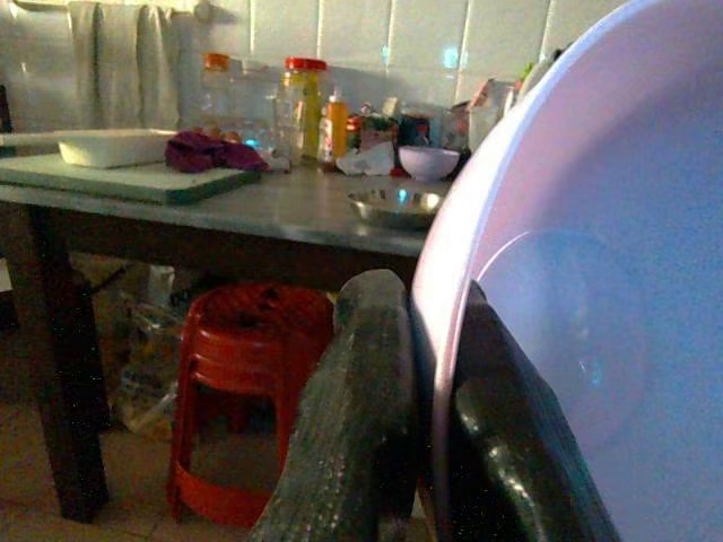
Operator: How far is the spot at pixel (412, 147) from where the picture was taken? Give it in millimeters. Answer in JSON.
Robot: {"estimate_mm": 1095}
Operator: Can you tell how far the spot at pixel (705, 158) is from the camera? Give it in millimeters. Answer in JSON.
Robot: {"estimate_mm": 122}
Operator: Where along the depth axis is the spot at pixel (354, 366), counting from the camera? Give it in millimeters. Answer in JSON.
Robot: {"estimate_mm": 62}
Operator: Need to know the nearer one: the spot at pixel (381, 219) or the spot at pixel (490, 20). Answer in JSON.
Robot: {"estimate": "spot at pixel (381, 219)"}
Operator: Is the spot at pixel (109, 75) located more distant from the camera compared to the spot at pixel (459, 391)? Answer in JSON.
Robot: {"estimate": true}
